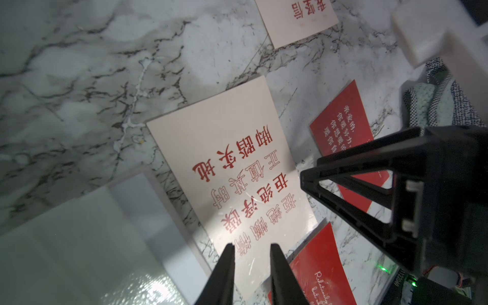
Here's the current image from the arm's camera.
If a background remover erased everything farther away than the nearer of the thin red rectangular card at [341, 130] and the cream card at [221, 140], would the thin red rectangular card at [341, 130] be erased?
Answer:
Yes
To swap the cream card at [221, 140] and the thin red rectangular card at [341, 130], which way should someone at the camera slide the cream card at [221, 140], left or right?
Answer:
Right
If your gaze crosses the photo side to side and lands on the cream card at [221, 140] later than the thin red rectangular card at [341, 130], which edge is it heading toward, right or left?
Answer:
Left
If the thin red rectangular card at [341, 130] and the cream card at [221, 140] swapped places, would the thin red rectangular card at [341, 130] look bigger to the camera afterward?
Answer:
Yes
